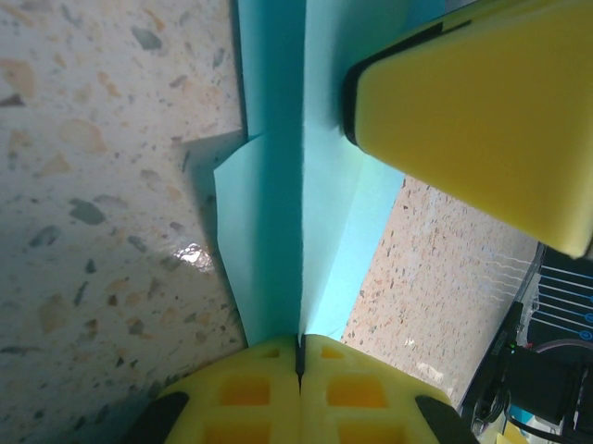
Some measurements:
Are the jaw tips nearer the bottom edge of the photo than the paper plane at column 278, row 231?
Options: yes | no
yes
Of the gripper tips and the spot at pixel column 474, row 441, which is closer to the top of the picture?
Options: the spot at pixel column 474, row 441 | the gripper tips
the gripper tips
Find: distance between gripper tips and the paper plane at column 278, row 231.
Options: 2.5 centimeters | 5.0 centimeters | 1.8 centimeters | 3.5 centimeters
3.5 centimeters
